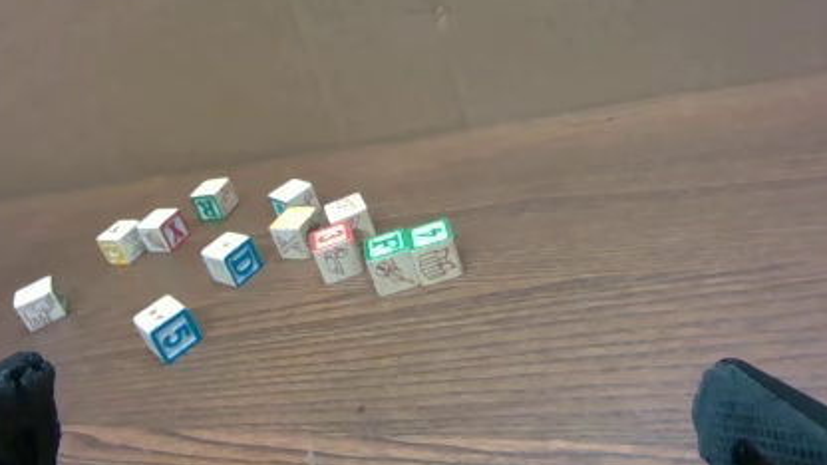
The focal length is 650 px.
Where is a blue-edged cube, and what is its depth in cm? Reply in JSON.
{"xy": [165, 324], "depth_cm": 44.0}
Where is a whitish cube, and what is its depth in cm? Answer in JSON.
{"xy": [390, 265], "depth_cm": 43.3}
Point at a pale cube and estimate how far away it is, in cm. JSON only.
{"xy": [332, 243], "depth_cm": 46.6}
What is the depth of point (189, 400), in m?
0.403
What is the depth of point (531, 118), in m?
0.626
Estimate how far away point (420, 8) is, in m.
0.614
